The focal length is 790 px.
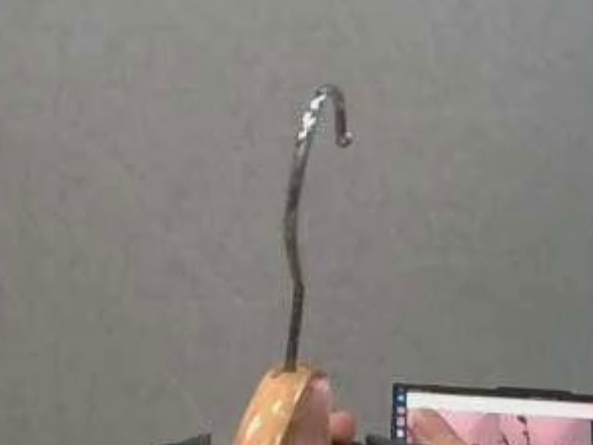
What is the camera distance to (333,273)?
1178 millimetres

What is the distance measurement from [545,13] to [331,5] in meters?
0.308

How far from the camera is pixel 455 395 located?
99.4cm

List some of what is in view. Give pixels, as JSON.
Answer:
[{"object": "metal hook", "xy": [291, 225]}]

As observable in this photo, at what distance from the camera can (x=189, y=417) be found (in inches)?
46.42

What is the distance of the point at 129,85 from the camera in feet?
3.944

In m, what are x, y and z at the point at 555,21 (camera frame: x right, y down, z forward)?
(0.372, -0.287, 1.173)

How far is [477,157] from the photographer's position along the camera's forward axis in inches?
46.17

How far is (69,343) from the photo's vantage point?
3.916 ft

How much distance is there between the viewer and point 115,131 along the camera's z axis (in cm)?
120.1

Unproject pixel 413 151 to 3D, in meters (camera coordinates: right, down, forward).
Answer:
(0.171, -0.102, 1.177)

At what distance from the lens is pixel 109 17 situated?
3.959 feet

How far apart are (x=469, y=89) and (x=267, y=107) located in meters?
0.297

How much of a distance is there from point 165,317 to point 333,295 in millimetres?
258

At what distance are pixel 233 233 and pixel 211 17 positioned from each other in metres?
0.326
